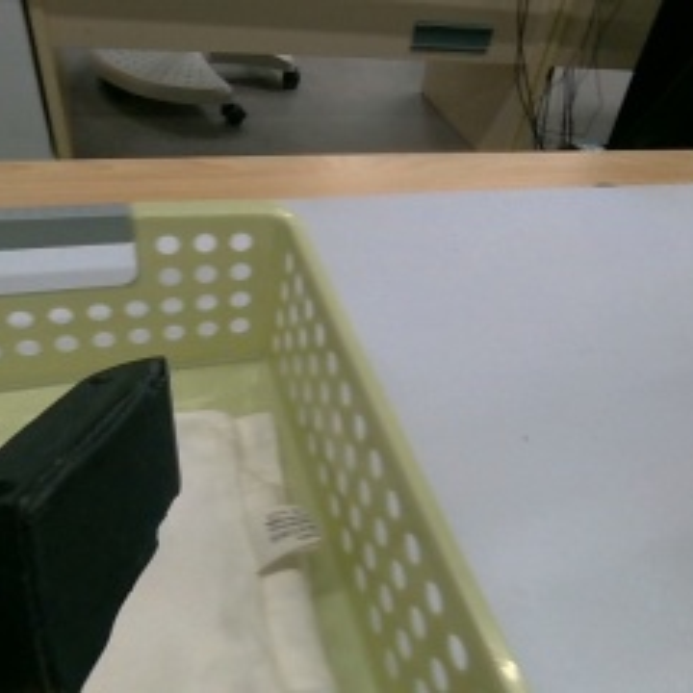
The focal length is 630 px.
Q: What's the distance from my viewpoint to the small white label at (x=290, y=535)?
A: 21.7 centimeters.
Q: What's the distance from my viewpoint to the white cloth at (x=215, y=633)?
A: 19.4 centimeters.
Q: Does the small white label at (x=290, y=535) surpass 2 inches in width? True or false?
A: False.
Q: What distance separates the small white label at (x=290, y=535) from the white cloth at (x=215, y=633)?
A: 3.9 centimeters.
